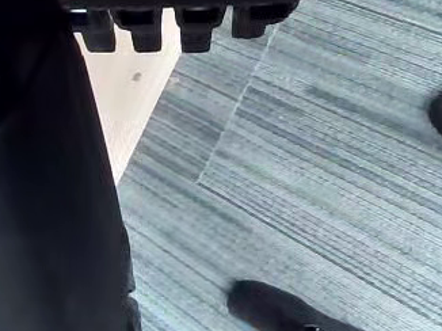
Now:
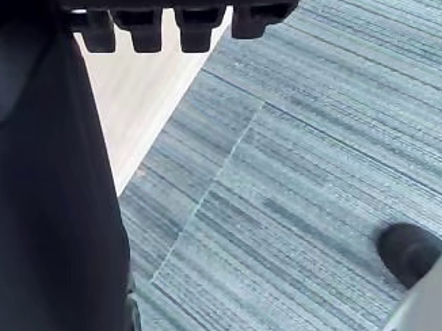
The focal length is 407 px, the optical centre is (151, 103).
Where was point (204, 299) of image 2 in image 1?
[252, 190]
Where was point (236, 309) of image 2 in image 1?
[286, 196]
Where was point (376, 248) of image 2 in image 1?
[427, 117]
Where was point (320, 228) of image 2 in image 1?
[367, 106]
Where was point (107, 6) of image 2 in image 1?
on the gripper
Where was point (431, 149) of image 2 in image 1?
out of view
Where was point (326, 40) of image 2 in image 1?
out of view
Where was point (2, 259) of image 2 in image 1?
on the gripper
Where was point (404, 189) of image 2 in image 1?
out of view
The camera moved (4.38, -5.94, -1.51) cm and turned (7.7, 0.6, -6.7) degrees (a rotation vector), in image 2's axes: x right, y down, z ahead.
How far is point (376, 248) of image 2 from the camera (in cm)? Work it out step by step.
In image 1: (427, 117)
Lens distortion: small
Corrected for the turn = (427, 117) rotated by (-7.7, -0.6, 6.7) degrees = (419, 204)
Disparity in y = 204 − 248 = -44 px
Pixels from centre = 204 − 103 = 101 px
Depth = (focal length × move down − pixels from centre × move ahead) ÷ disparity = (407 × (-5.94) − 101 × (-1.51)) ÷ (-44) = (-2417.58 − (-152.51)) ÷ (-44) = -2265.07 ÷ (-44) = 51.5 cm
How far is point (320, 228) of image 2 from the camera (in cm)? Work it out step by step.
In image 1: (367, 106)
Lens distortion: small
Corrected for the turn = (367, 106) rotated by (-7.7, -0.6, 6.7) degrees = (360, 186)
Disparity in y = 186 − 228 = -42 px
Pixels from centre = 186 − 103 = 83 px
Depth = (focal length × move down − pixels from centre × move ahead) ÷ disparity = (407 × (-5.94) − 83 × (-1.51)) ÷ (-42) = (-2417.58 − (-125.33)) ÷ (-42) = -2292.25 ÷ (-42) = 54.6 cm
